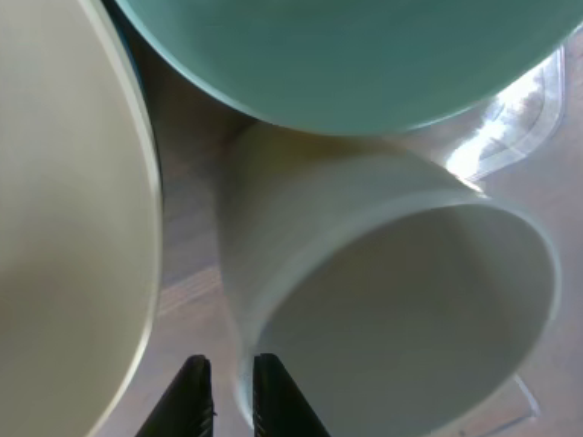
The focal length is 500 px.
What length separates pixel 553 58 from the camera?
196 mm

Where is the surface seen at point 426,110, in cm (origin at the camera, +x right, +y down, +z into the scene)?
(3.0, -2.5, 11.5)

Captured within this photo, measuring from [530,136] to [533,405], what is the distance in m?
0.185

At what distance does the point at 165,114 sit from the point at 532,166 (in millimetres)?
156

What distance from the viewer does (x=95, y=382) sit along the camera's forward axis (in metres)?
0.126

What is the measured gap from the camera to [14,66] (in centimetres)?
10.9

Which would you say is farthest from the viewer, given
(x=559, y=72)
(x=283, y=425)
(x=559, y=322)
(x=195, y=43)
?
(x=559, y=322)

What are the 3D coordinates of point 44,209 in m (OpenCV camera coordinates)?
(-0.069, -0.002, 0.131)

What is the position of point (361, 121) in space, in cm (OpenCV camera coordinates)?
(1.5, -2.2, 11.3)

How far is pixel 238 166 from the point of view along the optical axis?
0.543 ft

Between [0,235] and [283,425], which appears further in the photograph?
[0,235]

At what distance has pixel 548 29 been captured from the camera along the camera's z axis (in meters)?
0.115

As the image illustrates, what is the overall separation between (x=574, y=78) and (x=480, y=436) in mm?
219

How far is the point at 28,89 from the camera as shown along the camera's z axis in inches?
4.37

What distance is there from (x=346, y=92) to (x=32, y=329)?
4.37 inches

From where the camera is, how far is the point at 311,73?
0.124 m

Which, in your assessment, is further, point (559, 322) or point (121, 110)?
point (559, 322)

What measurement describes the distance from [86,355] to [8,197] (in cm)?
5.1

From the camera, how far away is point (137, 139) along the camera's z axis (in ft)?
0.315

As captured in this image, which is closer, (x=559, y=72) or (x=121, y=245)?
(x=121, y=245)

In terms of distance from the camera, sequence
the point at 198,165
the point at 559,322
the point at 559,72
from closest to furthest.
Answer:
the point at 198,165, the point at 559,72, the point at 559,322

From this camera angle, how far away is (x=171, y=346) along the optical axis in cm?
21.6
